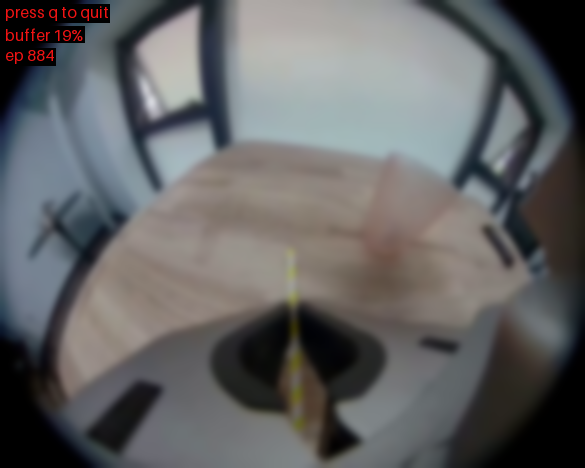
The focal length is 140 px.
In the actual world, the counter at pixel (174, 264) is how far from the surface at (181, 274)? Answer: Approx. 1.8cm.
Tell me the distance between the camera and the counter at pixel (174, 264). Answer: Approx. 11.9cm.
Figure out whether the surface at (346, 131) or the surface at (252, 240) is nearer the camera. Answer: The surface at (252, 240).
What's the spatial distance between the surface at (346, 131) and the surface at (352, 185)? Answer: Approx. 61.7cm.
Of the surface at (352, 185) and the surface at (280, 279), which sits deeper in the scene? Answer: The surface at (352, 185).
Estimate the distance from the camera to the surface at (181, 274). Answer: Approx. 11.3cm.
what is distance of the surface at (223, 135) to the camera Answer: Approx. 61.8cm.
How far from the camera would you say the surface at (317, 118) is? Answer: Approx. 59.3cm.
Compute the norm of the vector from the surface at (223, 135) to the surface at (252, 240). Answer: Approx. 78.8cm.
